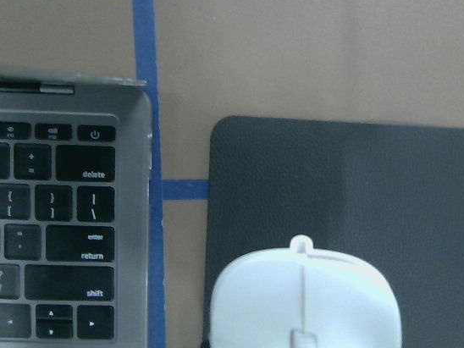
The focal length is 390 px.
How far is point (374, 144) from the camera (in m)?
0.19
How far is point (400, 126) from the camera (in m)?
0.19
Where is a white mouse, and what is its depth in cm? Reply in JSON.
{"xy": [301, 296], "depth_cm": 14.2}
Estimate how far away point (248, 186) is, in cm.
18.8
